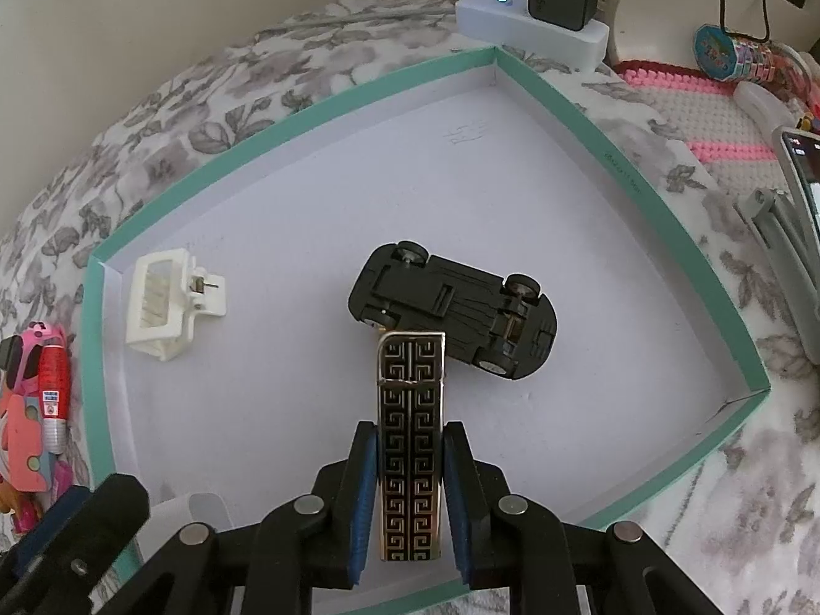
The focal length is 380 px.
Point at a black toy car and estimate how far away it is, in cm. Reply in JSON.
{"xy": [499, 328], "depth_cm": 12.3}
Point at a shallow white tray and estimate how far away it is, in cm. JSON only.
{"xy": [461, 155], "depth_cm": 18.1}
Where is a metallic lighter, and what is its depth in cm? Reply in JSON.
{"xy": [410, 359], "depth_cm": 11.4}
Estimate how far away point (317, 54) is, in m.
0.25
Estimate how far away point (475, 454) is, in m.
0.14
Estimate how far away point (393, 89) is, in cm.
18.4
